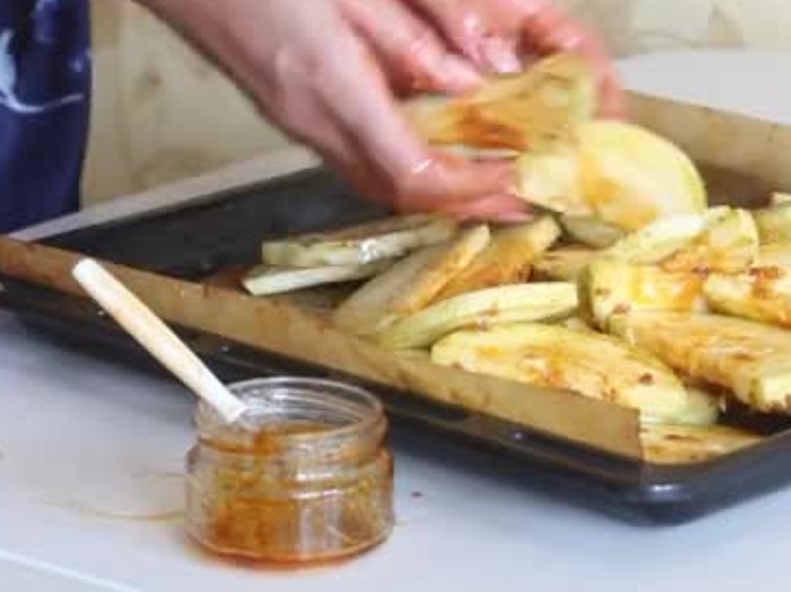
A string stretched from the sliced zucchini seen at 569,365 to the glass jar seen at 291,475 would measure 0.16 metres.
Along the camera's viewing axis, the sliced zucchini seen at 569,365 is 1.30 metres out.
The estimated depth of the glass jar seen at 291,475 from the camera is 1.18 metres.
The point at 339,110 has a depth from the camera of 1.29 metres.
The point at 455,1 sits 1.43 metres from the camera.
The real-world distance between the point at 328,31 and the point at 455,1 is approximately 0.15 metres.
In camera coordinates, the point at 698,254 has a depth of 1.41 metres.
